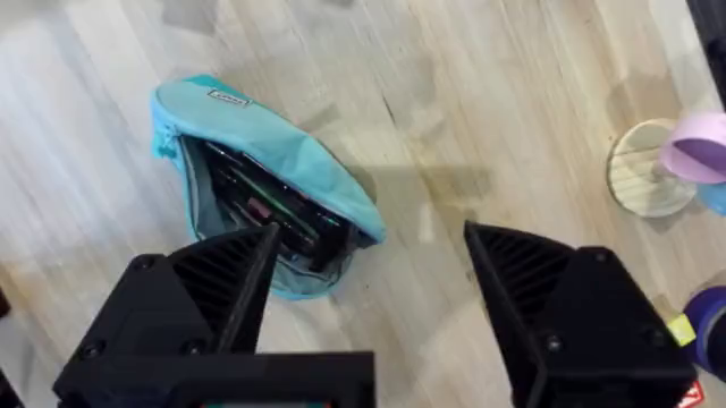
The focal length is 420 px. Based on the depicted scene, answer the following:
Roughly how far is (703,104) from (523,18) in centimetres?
21.2

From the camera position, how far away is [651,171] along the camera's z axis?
1.383 feet

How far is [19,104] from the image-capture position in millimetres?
380

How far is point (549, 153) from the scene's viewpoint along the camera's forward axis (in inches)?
16.57

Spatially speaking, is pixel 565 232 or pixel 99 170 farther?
pixel 565 232

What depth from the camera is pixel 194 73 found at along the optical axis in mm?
388

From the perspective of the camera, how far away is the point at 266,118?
1.126 feet

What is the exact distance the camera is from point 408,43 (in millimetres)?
399

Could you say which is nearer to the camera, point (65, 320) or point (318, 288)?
point (318, 288)

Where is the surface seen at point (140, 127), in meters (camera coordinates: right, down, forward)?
(-0.214, -0.067, 0.390)

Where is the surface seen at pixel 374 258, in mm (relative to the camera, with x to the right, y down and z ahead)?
(7, 62, 420)

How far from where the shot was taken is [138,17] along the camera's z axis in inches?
14.92

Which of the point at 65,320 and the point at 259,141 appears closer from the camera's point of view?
the point at 259,141

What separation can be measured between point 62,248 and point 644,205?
0.579 metres

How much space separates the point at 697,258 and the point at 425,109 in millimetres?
336

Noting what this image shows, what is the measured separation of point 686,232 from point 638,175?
91 mm

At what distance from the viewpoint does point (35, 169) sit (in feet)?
1.270

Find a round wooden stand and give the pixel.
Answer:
(647, 168)
